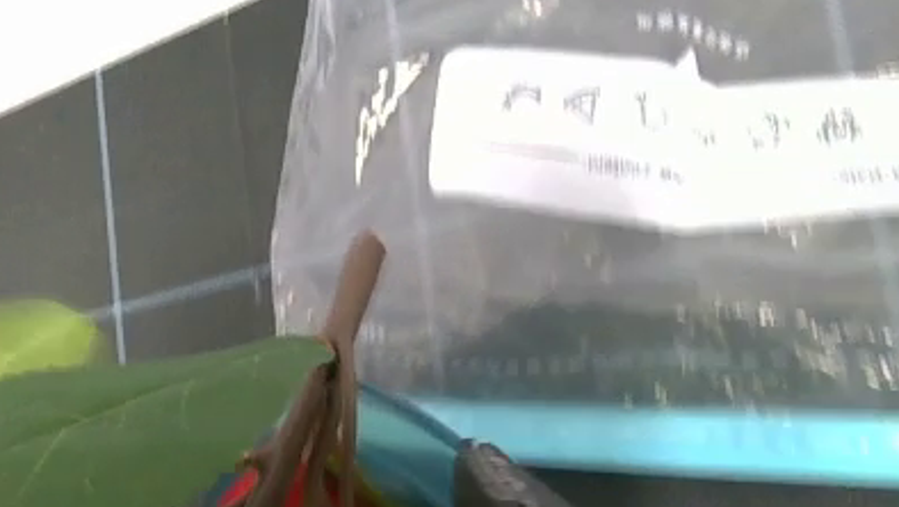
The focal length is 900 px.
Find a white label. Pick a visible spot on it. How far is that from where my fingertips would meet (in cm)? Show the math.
Where the fingertips would meet: at (312, 470), depth ≈ 14.9 cm
White label: at (578, 135), depth ≈ 19.6 cm
Forward = object depth − fingertip depth = 19.6 − 14.9 = 4.7 cm
Right of the fingertips ≈ 5.8 cm
Down from the fingertips ≈ -6.8 cm
Total distance = √(forward² + right² + down²) = √(4.7² + 5.8² + (-6.8)²) = 10.1 cm
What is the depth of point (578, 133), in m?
0.20
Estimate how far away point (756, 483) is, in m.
0.20
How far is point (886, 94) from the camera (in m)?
0.18
